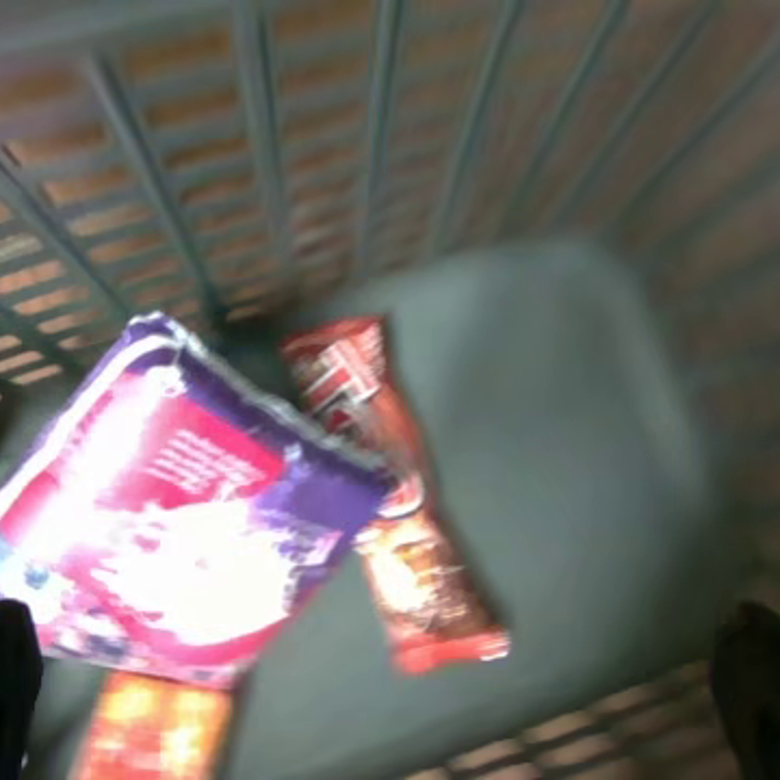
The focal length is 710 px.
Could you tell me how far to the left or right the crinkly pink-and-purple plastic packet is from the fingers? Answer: 75 mm to the left.
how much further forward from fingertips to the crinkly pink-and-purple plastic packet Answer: About 140 mm.
